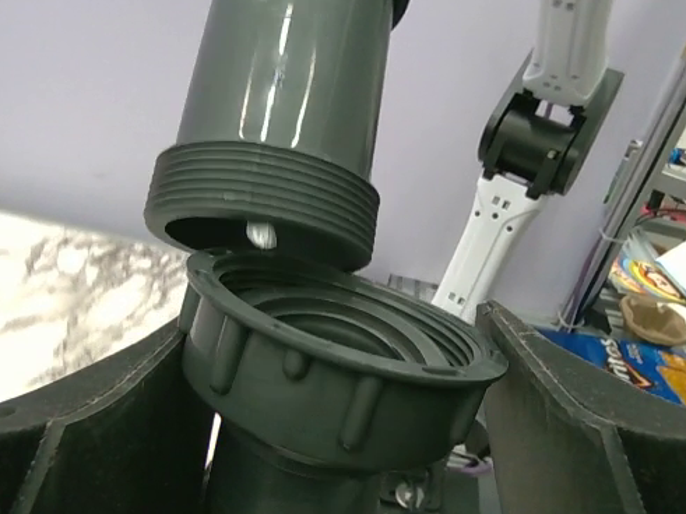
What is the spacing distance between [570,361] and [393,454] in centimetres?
3.6

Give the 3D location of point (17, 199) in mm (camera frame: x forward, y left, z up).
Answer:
(931, 540, 97)

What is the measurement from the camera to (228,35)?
129 millimetres

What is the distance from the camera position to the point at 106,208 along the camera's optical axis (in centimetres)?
91.7

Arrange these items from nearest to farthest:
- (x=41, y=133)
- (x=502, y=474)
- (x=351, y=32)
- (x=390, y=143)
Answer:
1. (x=502, y=474)
2. (x=351, y=32)
3. (x=390, y=143)
4. (x=41, y=133)

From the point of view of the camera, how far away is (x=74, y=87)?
809mm

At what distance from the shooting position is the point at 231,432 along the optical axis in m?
0.114

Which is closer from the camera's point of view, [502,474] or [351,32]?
[502,474]

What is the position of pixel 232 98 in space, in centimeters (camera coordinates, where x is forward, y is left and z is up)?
(12.1, 2.4, 3.5)

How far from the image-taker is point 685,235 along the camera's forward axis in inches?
49.06

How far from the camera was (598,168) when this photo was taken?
0.760m

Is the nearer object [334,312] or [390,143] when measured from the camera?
[334,312]

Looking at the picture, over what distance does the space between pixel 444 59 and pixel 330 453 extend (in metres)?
0.702

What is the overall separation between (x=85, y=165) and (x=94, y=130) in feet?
0.216

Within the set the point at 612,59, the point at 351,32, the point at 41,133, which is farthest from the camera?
the point at 41,133

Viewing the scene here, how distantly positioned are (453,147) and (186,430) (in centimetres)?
72.2

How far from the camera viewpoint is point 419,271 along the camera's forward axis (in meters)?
0.910

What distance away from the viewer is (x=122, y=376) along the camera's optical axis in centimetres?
9.5

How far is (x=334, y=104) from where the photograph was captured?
125 millimetres

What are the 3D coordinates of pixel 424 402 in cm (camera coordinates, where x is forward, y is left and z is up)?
(9.6, -1.4, -2.6)

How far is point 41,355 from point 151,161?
331mm

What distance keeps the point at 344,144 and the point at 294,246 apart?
2.7cm

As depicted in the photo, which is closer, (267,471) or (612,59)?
(267,471)
